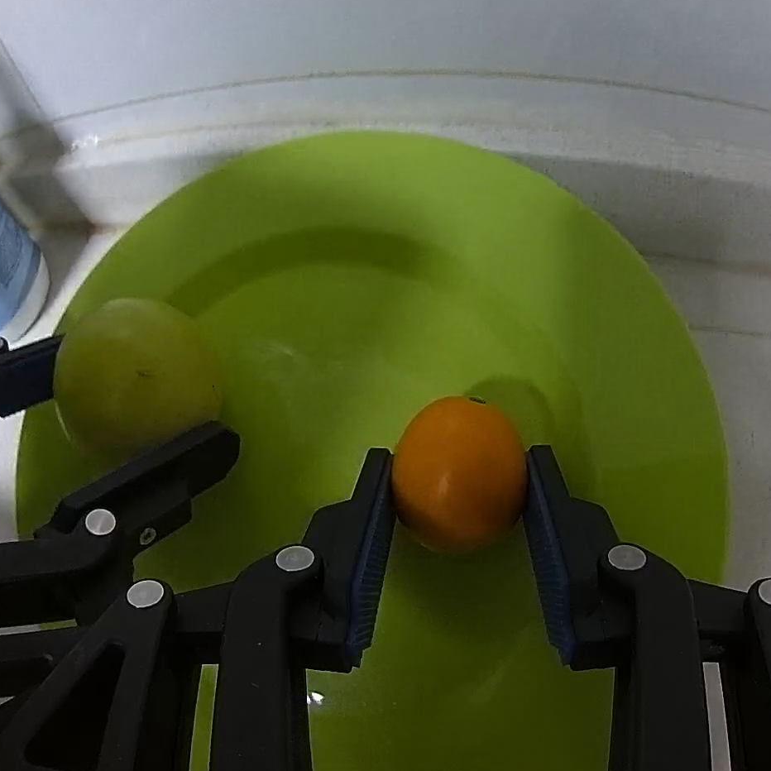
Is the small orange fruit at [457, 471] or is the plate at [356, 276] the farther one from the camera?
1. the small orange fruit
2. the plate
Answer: 2
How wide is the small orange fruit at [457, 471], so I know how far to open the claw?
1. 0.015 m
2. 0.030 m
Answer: 2
